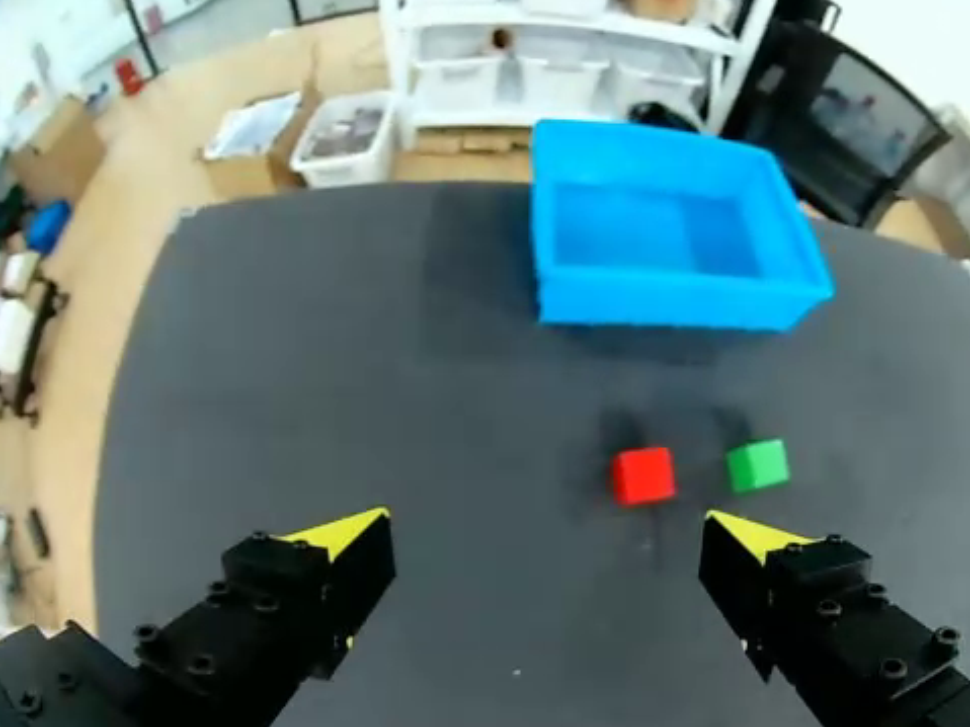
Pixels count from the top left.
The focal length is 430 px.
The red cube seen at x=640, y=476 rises 28mm from the table.
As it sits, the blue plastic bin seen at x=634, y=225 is 70mm tall.
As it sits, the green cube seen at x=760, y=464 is 29mm tall.
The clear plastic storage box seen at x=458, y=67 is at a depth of 1102mm.
